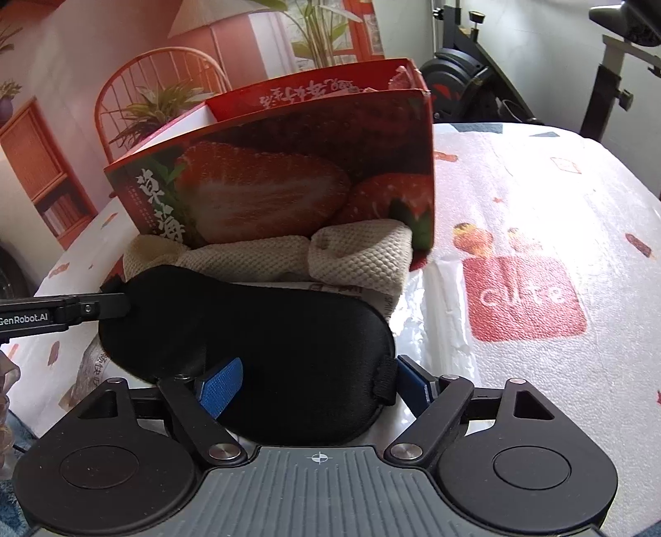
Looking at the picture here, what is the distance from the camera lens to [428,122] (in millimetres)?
163

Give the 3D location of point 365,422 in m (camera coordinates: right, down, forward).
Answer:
(0.022, 0.059, 0.125)

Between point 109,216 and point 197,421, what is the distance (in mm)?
614

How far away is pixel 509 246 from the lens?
0.22 m

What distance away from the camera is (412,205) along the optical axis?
21.1cm

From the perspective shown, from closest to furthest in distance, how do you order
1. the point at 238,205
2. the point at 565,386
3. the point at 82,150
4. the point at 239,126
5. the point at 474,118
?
the point at 565,386
the point at 239,126
the point at 238,205
the point at 82,150
the point at 474,118

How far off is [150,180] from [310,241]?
0.16m

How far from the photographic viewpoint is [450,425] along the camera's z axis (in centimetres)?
6.7

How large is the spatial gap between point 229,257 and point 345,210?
96 mm

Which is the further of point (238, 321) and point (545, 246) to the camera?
point (545, 246)

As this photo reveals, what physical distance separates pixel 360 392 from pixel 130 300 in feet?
0.61

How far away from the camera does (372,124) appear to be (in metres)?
0.17

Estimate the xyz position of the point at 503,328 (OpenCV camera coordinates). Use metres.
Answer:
(0.121, 0.026, 0.173)

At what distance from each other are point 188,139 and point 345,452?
236 millimetres

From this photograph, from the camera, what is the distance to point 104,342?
0.624ft

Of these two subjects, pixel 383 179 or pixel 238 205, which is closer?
pixel 383 179

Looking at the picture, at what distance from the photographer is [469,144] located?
36.3cm

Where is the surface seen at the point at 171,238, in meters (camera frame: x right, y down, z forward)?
(-0.154, -0.053, 0.300)

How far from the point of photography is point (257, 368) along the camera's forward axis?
0.501ft

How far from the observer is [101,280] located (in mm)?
344

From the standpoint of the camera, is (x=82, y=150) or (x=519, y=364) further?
(x=82, y=150)

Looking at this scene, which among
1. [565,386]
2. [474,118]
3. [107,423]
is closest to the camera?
[107,423]

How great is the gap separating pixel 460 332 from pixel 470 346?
0.01m
